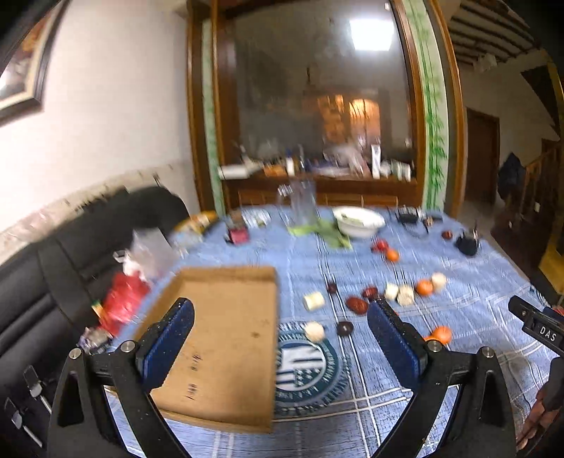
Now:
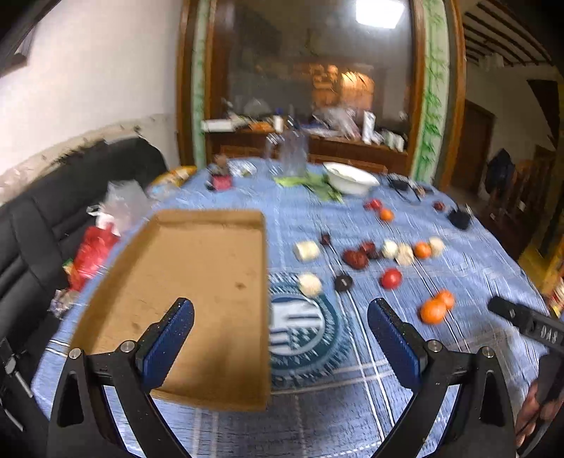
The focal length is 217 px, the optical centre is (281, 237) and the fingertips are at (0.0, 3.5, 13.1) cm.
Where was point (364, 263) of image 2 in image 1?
[365, 309]
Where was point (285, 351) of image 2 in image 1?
[290, 388]
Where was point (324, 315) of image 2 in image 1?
[326, 358]
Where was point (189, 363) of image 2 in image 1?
[211, 396]
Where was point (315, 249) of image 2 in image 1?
[320, 300]
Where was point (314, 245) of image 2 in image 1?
[319, 296]
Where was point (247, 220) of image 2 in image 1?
[261, 275]
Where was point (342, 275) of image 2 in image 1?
[344, 322]
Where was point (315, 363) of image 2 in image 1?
[315, 397]
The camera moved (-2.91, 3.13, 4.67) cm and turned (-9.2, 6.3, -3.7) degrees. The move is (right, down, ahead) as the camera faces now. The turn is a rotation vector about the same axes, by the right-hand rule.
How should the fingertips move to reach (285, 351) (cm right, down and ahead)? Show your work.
In image 1: (290, 388)
Lens distortion: large, but it mostly cancels out here
Corrected for the turn = (290, 388) rotated by (9.2, -6.3, 3.7) degrees = (258, 341)
Parallax in x = 258 - 285 = -27 px
Pixels from centre = 258 - 281 = -23 px
Depth = (focal length · move right - pixels from centre · move ahead) / parallax = (217 · (-2.91) - (-23) · 4.67) / (-27) = (-631.47 - (-107.41)) / (-27) = -524.06 / (-27) = 19.4 cm
Right of the camera ≈ 0.4 cm
Down from the camera ≈ 11.3 cm
From the fingertips = (right, down, depth) - fingertips = (0.4, 11.3, 19.4) - (0.0, 3.5, 13.1) = (0.4, 7.8, 6.3) cm
Between the fingers? no
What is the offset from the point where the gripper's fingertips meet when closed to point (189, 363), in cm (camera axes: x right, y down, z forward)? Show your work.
In image 1: (211, 396)
Lens distortion: too large to triangulate
Estimated depth ≈ 17.3 cm
Right of the camera ≈ -9.0 cm
Down from the camera ≈ 12.4 cm
From the fingertips = (right, down, depth) - fingertips = (-9.0, 12.4, 17.3) - (0.0, 3.5, 13.1) = (-9.0, 8.9, 4.2) cm
Between the fingers? no
